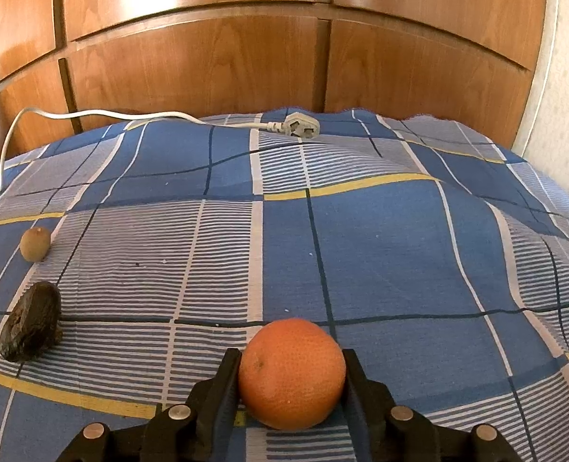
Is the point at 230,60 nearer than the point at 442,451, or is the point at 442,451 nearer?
the point at 442,451

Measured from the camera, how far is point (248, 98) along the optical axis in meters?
0.387

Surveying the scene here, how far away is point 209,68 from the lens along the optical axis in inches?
13.92

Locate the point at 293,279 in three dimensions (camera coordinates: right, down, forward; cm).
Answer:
(0.5, 2.6, 15.6)

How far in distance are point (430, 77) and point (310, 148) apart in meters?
0.299

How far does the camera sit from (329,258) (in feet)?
0.555

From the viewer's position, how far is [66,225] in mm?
194

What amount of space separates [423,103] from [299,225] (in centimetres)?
34.9

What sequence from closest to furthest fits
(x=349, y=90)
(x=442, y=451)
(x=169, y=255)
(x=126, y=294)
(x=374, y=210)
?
1. (x=442, y=451)
2. (x=126, y=294)
3. (x=169, y=255)
4. (x=374, y=210)
5. (x=349, y=90)

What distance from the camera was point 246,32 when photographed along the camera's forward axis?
326 mm

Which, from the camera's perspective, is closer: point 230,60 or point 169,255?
point 169,255

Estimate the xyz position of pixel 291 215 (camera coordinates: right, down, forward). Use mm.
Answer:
(5, -11, 200)

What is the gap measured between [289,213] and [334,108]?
273 millimetres

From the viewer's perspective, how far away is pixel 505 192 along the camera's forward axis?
0.262 m

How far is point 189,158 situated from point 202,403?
225mm

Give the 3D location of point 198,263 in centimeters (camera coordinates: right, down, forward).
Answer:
(-5.0, 1.8, 16.4)

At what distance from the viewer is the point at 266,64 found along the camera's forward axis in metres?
0.358

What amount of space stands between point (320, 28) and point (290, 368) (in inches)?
15.89

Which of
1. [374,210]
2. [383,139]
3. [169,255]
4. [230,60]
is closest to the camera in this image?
[169,255]

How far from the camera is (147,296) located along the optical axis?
0.144 metres

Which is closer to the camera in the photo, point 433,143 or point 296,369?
point 296,369

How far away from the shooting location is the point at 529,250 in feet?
0.495

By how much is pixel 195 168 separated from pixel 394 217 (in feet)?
0.554
